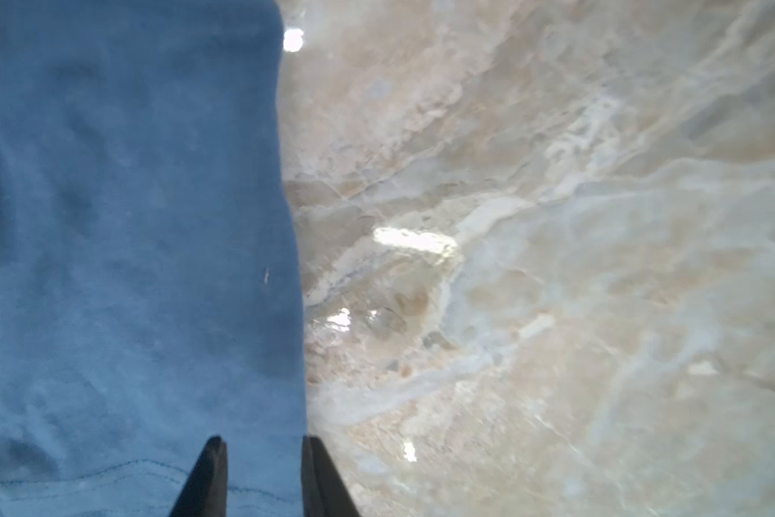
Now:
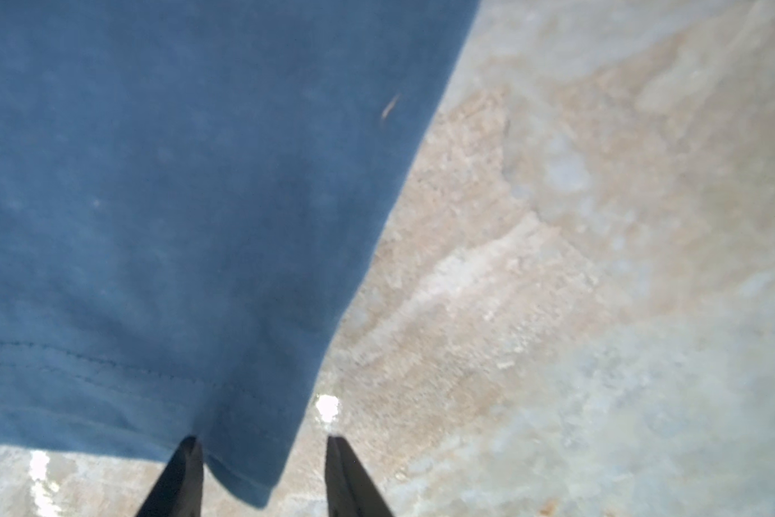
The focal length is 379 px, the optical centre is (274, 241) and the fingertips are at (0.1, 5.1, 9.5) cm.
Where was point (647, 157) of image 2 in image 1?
[424, 455]
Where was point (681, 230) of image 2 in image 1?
[472, 492]
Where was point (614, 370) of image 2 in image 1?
out of view
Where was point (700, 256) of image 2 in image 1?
[497, 506]
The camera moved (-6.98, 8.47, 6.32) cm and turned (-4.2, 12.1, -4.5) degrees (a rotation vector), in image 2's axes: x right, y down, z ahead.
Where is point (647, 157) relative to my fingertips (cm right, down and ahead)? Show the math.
Match in image 1: (424, 455)
Lens distortion: small
With the camera's turn undone = (424, 455) rotated by (4.2, -12.1, 4.5) degrees = (319, 417)
Disparity in x = 319 − 647 = -328 px
Pixels from centre = 319 − 274 = 45 px
Depth = (focal length × move right − pixels from centre × move ahead) / disparity = (379 × (-6.98) − 45 × 6.32) / (-328) = (-2645.42 − 284.4) / (-328) = -2929.82 / (-328) = 8.9 cm
Right of the camera ≈ 8.9 cm
Down from the camera ≈ -1.8 cm
Offset = (right, down, depth) − fingertips = (8.9, -1.8, 8.9) − (0.1, 5.1, 9.5) = (8.8, -6.9, -0.6) cm
Between the fingers? no
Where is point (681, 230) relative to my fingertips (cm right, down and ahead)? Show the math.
Match in image 1: (472, 492)
Lens distortion: small
With the camera's turn undone = (472, 492) rotated by (4.2, -12.1, 4.5) degrees = (357, 447)
Disparity in x = 357 − 681 = -324 px
Pixels from centre = 357 − 274 = 83 px
Depth = (focal length × move right − pixels from centre × move ahead) / disparity = (379 × (-6.98) − 83 × 6.32) / (-324) = (-2645.42 − 524.56) / (-324) = -3169.98 / (-324) = 9.8 cm
Right of the camera = (x − centre x) × depth / focal length = (681 − 274) × 9.8 / 379 = 10.5 cm
Down from the camera = (y − centre y) × depth / focal length = (230 − 241) × 9.8 / 379 = -0.3 cm
Offset = (right, down, depth) − fingertips = (10.5, -0.3, 9.8) − (0.1, 5.1, 9.5) = (10.4, -5.4, 0.3) cm
Between the fingers? no
